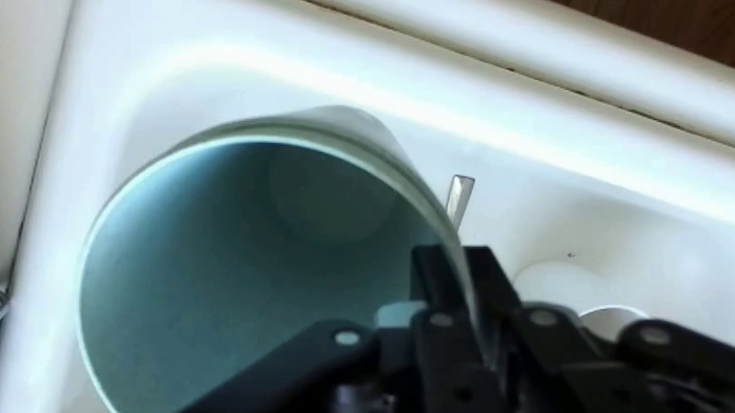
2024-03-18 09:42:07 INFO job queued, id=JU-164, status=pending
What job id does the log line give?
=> JU-164
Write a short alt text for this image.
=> Black gripper grasping a pale, round, open container over a white basin.
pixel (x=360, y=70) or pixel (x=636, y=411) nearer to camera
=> pixel (x=636, y=411)
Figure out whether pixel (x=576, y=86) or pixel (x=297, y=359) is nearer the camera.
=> pixel (x=297, y=359)
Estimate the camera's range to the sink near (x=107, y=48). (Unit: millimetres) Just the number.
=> 370
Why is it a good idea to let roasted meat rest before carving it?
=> Resting helps the meat hold on to more of its juices when it is cut.
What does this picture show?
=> A black gripper holds the rim of a pale blue-green cup or similar container above a white basin that looks like a sink, with a few other items lying in it.
